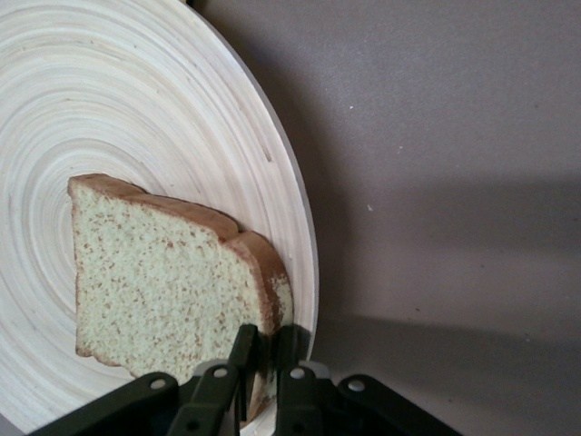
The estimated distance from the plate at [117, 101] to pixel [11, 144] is 9.5 centimetres.
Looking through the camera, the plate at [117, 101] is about 19.4 centimetres away.
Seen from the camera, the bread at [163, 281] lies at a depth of 17.8 centimetres.
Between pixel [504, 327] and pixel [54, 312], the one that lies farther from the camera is pixel [54, 312].
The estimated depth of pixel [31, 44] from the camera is 19.9 centimetres.
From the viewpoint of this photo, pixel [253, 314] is 15.1 centimetres away.
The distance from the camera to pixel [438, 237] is 15.4 centimetres.
